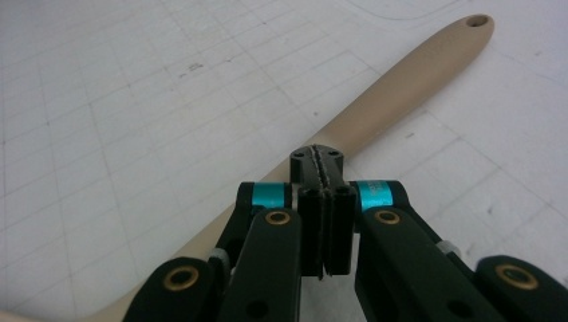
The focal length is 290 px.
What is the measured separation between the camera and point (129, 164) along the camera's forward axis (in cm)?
13.8

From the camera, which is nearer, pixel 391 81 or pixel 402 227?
pixel 402 227

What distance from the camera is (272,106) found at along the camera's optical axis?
14.7cm

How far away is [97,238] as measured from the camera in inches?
4.68

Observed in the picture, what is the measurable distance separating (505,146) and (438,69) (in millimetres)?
42

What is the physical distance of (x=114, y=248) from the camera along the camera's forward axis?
115 mm

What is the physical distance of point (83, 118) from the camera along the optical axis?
0.160m

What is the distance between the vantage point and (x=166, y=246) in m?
0.113

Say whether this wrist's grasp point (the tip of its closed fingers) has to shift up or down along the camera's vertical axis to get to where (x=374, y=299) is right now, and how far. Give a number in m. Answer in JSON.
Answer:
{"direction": "down", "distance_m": 0.025}

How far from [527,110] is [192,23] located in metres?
0.200

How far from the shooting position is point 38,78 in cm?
18.8

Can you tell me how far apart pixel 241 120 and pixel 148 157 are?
0.048 metres

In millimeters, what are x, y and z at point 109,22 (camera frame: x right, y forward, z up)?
(-131, 216, 103)

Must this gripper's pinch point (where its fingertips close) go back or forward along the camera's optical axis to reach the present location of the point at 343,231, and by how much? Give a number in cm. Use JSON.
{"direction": "back", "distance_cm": 3.7}

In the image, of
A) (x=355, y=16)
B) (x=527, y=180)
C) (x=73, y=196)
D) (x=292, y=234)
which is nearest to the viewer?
(x=292, y=234)

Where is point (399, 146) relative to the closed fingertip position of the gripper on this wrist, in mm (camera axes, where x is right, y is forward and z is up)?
(41, 12, 12)

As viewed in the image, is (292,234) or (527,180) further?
(527,180)

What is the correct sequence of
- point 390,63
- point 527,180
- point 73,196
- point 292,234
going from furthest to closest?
1. point 390,63
2. point 73,196
3. point 527,180
4. point 292,234

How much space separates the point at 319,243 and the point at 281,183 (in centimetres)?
2.0

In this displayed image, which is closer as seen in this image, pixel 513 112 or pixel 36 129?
pixel 513 112

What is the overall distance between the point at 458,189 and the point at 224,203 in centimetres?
9.2

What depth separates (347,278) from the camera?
0.301ft

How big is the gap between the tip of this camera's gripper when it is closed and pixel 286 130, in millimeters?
33

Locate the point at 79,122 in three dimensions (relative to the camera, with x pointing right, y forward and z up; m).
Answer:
(-0.112, 0.159, 0.021)

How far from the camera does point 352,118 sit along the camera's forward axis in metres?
0.115

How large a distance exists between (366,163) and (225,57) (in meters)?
0.109

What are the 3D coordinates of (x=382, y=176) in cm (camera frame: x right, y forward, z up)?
(4.0, 11.8, -0.6)
